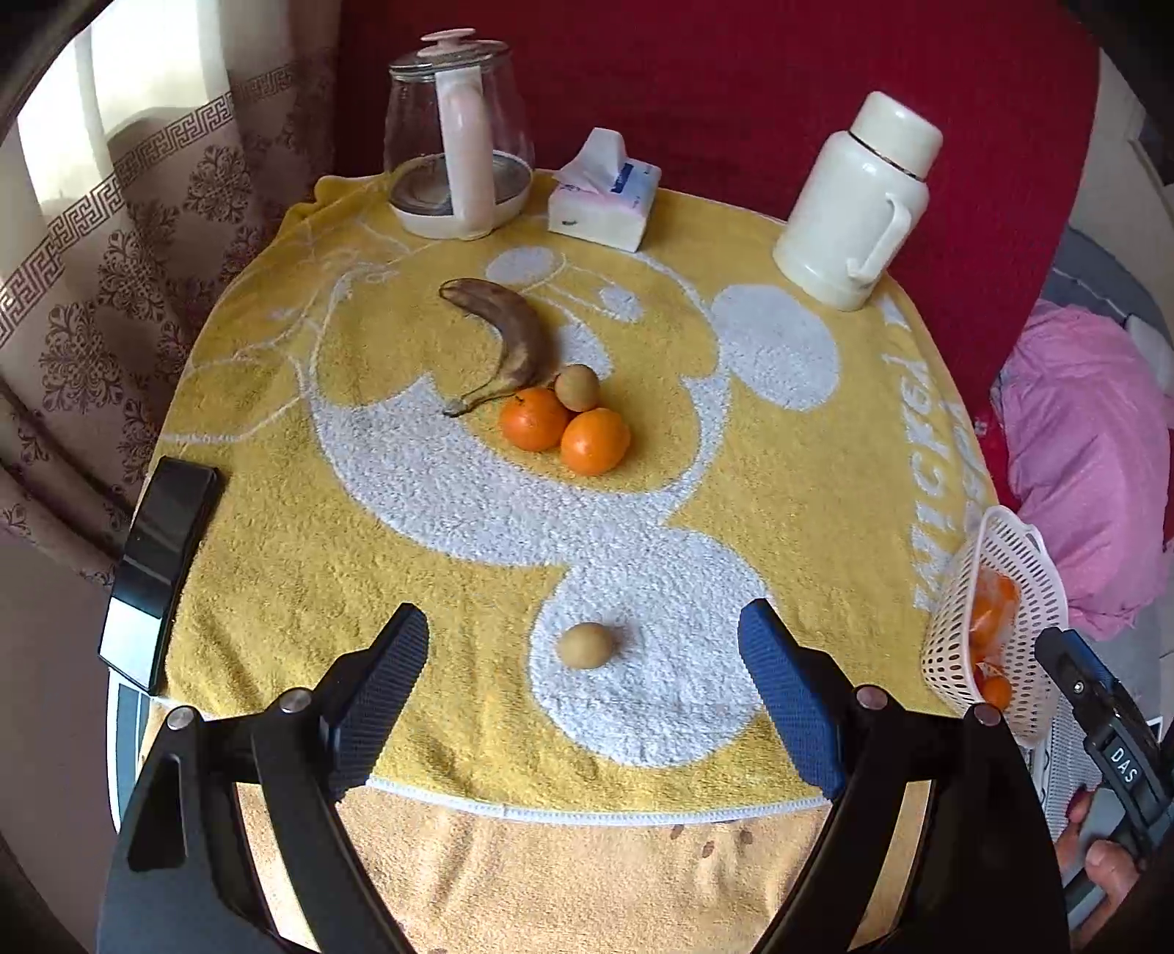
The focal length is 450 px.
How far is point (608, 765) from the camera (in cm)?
20.9
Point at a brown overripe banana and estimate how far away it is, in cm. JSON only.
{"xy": [527, 352], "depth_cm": 29.8}
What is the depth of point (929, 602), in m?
0.273
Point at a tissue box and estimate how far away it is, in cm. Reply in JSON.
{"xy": [613, 216], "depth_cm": 36.6}
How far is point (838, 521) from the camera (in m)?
0.295
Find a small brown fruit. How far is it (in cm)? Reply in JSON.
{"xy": [577, 385], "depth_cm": 26.3}
